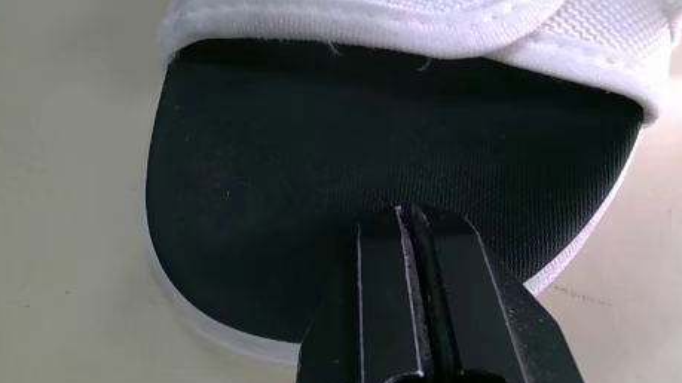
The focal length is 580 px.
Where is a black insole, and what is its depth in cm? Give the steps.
Position in the image: (284, 140)
Edge pixels: (148, 177), (587, 220)
Size in the image = √((587 − 148)² + (220 − 177)²) = 441 px
True size ≈ 7.6 cm
Depth = focal length × true size ÷ size in the image = 580 × 7.6 ÷ 441 = 10.0 cm
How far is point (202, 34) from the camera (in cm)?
10.2
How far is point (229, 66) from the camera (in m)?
0.102
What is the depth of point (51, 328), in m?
0.117
